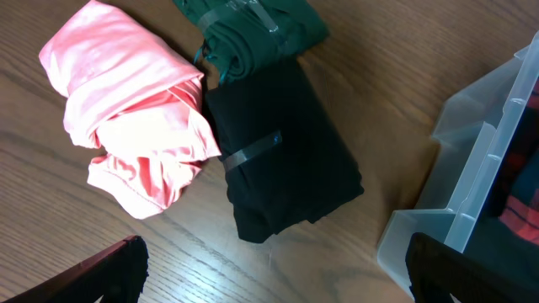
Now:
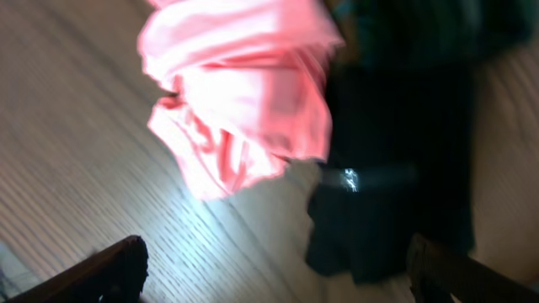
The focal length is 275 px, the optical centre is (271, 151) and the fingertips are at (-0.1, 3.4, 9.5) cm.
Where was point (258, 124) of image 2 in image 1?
[162, 144]
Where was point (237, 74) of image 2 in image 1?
[135, 115]
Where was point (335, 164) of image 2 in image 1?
[227, 153]
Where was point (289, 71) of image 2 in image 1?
[171, 103]
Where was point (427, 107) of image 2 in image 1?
[272, 92]
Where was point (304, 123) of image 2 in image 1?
[194, 133]
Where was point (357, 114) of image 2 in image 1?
[226, 113]
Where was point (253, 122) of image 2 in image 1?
[158, 144]
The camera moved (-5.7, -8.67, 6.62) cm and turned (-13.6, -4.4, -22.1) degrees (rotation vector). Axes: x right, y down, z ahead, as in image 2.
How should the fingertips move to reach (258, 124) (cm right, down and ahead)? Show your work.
In image 1: (162, 144)
Lens distortion: small
Corrected for the turn = (162, 144) rotated by (13.6, 4.4, 22.1) degrees = (204, 41)
Disparity in y = 41 − 124 = -83 px
Pixels from centre = 41 − 151 = -110 px
Depth = (focal length × move down − pixels from centre × move ahead) ÷ disparity = (275 × (-8.67) − (-110) × 6.62) ÷ (-83) = (-2384.25 − (-728.2)) ÷ (-83) = -1656.05 ÷ (-83) = 20.0 cm
Right of the camera = (x − centre x) × depth ÷ focal length = (258 − 271) × 20.0 ÷ 275 = -0.9 cm
Down from the camera = (y − centre y) × depth ÷ focal length = (124 − 151) × 20.0 ÷ 275 = -2.0 cm
From the fingertips = (right, down, depth) − fingertips = (-0.9, -2.0, 20.0) − (-0.1, 3.4, 9.5) = (-0.8, -5.4, 10.5) cm
Between the fingers? no
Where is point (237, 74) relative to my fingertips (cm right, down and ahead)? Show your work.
In image 1: (135, 115)
Lens distortion: small
Corrected for the turn = (135, 115) rotated by (13.6, 4.4, 22.1) degrees = (187, 1)
Disparity in y = 1 − 74 = -73 px
Pixels from centre = 1 − 151 = -150 px
Depth = (focal length × move down − pixels from centre × move ahead) ÷ disparity = (275 × (-8.67) − (-150) × 6.62) ÷ (-73) = (-2384.25 − (-993)) ÷ (-73) = -1391.25 ÷ (-73) = 19.1 cm
Right of the camera = (x − centre x) × depth ÷ focal length = (237 − 271) × 19.1 ÷ 275 = -2.4 cm
Down from the camera = (y − centre y) × depth ÷ focal length = (74 − 151) × 19.1 ÷ 275 = -5.3 cm
From the fingertips = (right, down, depth) − fingertips = (-2.4, -5.3, 19.1) − (-0.1, 3.4, 9.5) = (-2.3, -8.7, 9.6) cm
Between the fingers? no
